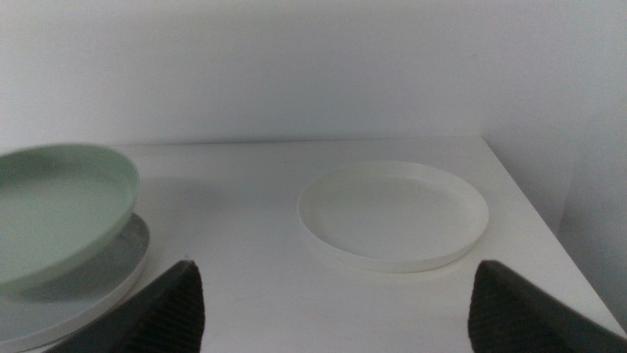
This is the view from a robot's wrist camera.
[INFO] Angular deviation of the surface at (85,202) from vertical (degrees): 68
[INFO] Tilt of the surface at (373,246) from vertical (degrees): 89
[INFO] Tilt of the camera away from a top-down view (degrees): 62
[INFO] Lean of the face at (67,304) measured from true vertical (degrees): 84
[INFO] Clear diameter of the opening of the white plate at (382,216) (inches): 7
